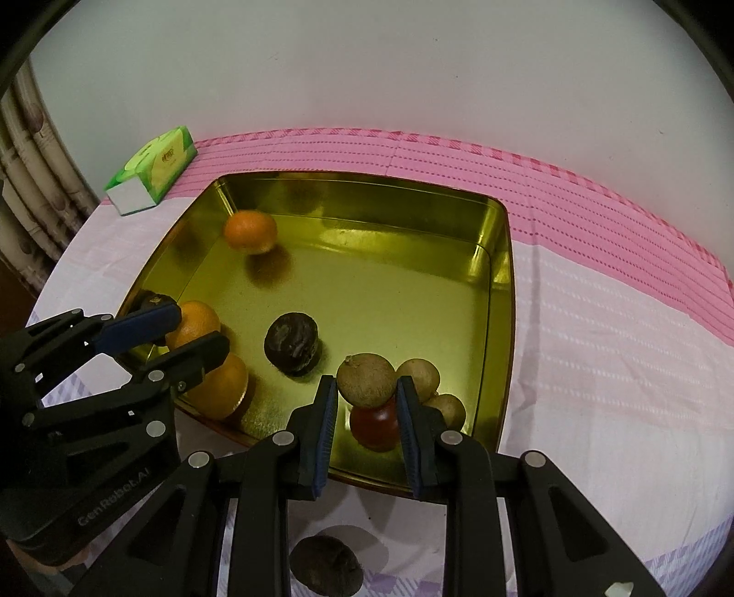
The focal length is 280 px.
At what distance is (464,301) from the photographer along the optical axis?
0.600 feet

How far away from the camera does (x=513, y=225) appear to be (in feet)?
0.708

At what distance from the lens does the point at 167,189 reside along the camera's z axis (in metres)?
0.303

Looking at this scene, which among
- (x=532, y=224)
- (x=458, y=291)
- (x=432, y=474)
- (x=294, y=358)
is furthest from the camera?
(x=532, y=224)

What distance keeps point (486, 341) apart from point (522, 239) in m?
0.106

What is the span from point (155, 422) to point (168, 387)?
21 mm

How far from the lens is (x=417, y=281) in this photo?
193 mm

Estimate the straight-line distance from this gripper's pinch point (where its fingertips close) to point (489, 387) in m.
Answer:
0.064

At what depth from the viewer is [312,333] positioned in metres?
0.155

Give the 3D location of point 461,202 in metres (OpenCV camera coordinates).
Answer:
(0.066, -0.074, 0.174)

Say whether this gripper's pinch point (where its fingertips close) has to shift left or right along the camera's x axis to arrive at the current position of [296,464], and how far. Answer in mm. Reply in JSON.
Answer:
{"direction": "left", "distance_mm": 21}

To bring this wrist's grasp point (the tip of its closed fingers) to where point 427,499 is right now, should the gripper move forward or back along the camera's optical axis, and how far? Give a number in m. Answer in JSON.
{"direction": "back", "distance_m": 0.064}

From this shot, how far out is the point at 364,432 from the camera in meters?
0.128

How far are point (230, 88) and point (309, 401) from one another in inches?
17.39

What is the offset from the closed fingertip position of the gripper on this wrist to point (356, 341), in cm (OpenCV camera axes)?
(-0.6, -1.8, 4.6)

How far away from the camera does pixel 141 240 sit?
0.258 meters

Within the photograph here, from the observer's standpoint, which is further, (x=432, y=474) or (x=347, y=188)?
(x=347, y=188)

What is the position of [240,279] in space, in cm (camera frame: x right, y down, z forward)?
(-9.8, -2.5, 20.7)

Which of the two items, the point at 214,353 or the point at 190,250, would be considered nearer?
the point at 214,353

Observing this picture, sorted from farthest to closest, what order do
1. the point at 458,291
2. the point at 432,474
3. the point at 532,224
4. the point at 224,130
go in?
the point at 224,130 → the point at 532,224 → the point at 458,291 → the point at 432,474

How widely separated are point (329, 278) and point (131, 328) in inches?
5.37

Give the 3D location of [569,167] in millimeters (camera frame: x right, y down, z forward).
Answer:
(259, -181, 251)

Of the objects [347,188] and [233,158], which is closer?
[347,188]

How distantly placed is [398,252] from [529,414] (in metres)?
0.145

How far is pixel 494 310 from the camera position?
0.525 feet

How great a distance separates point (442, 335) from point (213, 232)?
0.694 feet

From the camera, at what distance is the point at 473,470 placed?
6.3 centimetres
